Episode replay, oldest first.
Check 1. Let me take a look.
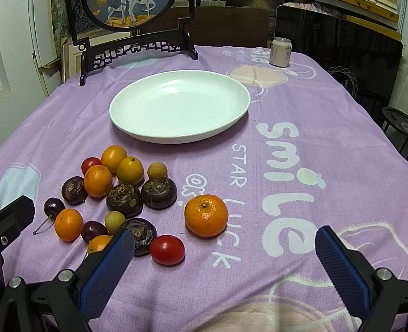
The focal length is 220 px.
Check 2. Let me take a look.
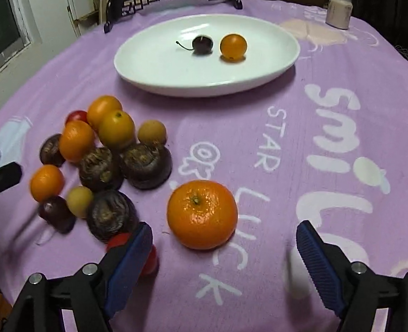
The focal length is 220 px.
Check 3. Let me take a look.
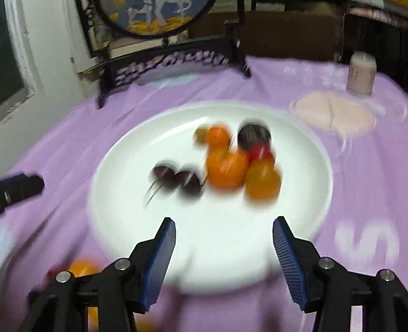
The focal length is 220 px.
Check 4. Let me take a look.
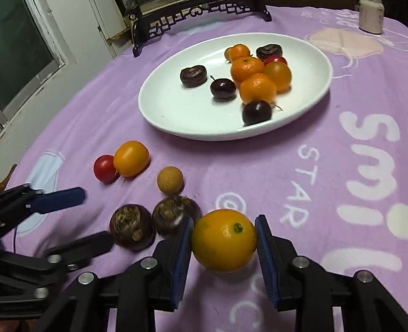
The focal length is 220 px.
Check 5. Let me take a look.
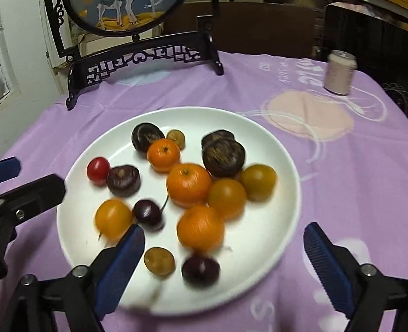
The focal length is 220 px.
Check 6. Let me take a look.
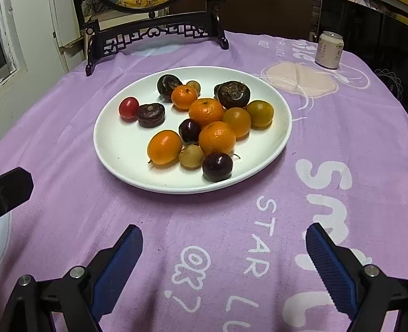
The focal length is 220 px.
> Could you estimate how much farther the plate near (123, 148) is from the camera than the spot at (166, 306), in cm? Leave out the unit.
11.3
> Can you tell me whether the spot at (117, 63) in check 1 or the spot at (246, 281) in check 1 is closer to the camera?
spot at (246, 281) in check 1
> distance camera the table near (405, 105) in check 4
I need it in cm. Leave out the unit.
17.6
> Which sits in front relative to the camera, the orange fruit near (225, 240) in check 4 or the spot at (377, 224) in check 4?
orange fruit near (225, 240) in check 4
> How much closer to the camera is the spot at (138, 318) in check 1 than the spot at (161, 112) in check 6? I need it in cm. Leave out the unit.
13.3
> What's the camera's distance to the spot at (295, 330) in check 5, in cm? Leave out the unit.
12.7
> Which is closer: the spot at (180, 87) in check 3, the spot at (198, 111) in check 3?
spot at (198, 111) in check 3
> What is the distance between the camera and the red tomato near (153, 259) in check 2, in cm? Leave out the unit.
12.1
